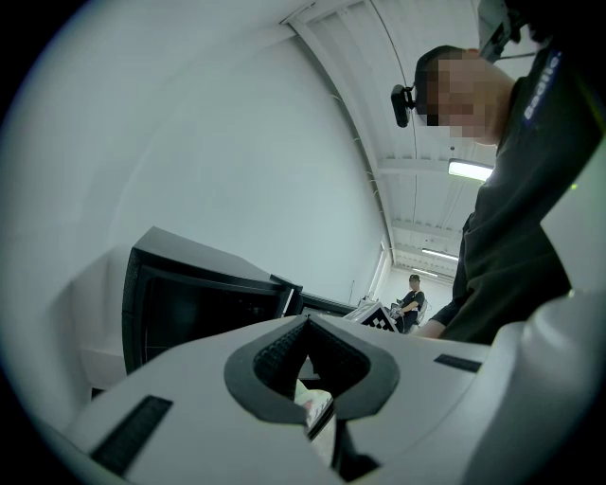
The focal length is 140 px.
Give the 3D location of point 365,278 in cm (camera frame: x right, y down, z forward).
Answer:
(130.6, 77.5, 285.9)

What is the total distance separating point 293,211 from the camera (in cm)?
100.6

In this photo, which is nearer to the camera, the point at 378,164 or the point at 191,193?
the point at 191,193

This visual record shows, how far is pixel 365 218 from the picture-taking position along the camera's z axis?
2.155 meters

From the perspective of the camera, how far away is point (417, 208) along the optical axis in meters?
2.361

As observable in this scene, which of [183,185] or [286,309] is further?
[183,185]

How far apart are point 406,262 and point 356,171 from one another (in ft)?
12.471

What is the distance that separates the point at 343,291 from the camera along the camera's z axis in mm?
2018

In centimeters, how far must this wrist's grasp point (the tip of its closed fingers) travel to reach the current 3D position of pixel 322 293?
154.8

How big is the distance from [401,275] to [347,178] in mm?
4002

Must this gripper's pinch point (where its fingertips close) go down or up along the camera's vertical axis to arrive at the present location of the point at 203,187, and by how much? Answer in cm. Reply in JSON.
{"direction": "up", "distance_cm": 30.7}

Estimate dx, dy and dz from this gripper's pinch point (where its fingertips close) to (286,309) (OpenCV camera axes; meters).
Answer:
(-0.059, 0.135, 0.270)

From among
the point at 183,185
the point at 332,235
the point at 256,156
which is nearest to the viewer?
the point at 183,185

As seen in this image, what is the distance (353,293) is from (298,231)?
1898 millimetres

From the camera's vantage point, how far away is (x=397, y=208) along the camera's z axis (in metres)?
2.699

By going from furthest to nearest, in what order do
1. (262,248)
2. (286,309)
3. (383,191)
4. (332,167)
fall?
(383,191)
(332,167)
(262,248)
(286,309)

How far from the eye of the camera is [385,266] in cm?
389.4

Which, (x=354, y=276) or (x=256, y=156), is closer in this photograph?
(x=256, y=156)

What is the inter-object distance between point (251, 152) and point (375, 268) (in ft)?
11.659

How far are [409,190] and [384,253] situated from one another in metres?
2.083

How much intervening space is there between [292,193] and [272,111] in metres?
0.561

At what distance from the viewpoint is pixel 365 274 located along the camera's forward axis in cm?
276.0

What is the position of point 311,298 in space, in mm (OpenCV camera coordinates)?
(18, 156, 380)

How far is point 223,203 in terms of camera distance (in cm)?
64.2

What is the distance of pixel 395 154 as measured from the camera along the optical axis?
1588 mm

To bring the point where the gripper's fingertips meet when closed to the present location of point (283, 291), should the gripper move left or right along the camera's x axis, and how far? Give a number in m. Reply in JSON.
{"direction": "left", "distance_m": 0.068}

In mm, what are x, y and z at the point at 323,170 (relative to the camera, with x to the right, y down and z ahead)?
(164, -629, 1170)
